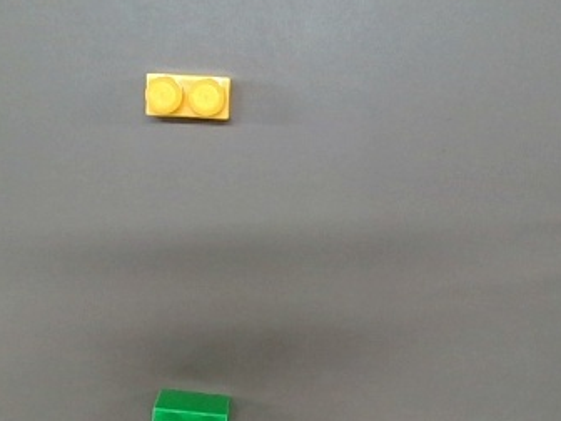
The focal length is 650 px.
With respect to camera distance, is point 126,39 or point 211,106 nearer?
point 211,106

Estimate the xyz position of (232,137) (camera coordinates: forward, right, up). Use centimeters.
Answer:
(53.2, -3.9, 5.9)

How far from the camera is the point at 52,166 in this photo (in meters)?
0.529

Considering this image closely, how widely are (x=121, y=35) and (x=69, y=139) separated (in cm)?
9.3

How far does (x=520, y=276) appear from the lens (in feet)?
1.836

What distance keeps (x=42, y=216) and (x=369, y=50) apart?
300mm

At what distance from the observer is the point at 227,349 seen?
0.561 meters

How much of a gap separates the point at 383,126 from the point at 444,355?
0.209m

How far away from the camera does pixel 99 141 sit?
1.733 ft

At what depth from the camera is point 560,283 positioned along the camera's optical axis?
56.2cm

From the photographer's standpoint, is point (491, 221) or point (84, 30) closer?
point (84, 30)

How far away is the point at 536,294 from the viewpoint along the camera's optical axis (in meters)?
0.563

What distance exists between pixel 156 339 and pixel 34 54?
255mm

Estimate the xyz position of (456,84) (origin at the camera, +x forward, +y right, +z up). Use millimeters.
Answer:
(531, 142, 101)

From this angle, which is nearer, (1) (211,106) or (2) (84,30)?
(1) (211,106)

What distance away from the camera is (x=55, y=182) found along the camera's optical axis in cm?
53.2

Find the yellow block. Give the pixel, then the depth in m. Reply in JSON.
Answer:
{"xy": [187, 97], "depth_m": 0.485}

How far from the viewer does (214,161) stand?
53.4 centimetres
